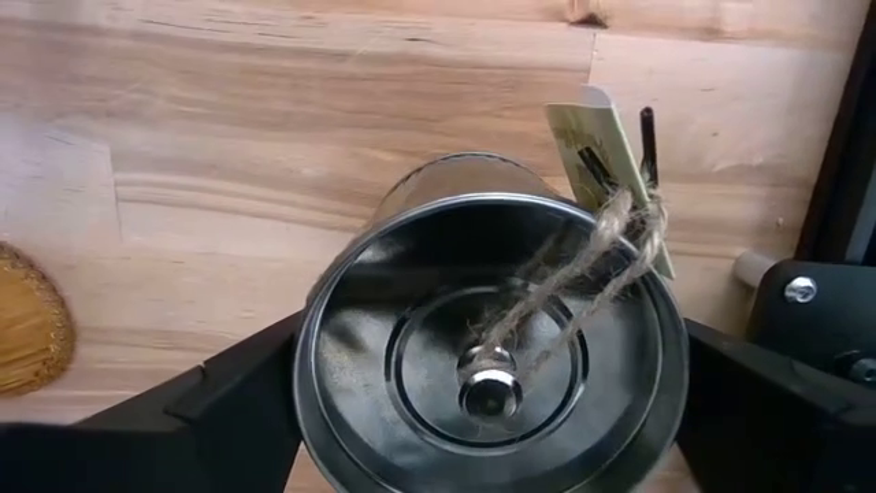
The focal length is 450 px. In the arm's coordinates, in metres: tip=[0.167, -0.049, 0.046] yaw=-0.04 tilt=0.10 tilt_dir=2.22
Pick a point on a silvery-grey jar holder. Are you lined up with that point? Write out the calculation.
Silvery-grey jar holder: at (494, 358)
Spot straight below the gripper: (489, 323)
Error right in the image ≈ 0.000 m
Error up in the image ≈ 0.006 m, ignoring height (the point only appears below the landing spot because of the viewpoint)
Image right, in the arm's axes = (cos(yaw), sin(yaw)) = (cos(-0.04), sin(-0.04)) = (0.999, -0.040)
Image up, in the arm's axes = (-sin(yaw), cos(yaw)) = (0.040, 0.999)
Move = error right · image right + error up · image up = 0.000 · (0.999, -0.040) + 0.006 · (0.040, 0.999) = (0.000, 0.006) m
Target = tip + move = (0.167, -0.049) + (0.000, 0.006) = (0.167, -0.043) m
Distance to move = √(0.000² + 0.006²) = 0.006 m
Lined up (within 0.02 m)? 0.006 < 0.02, so yes
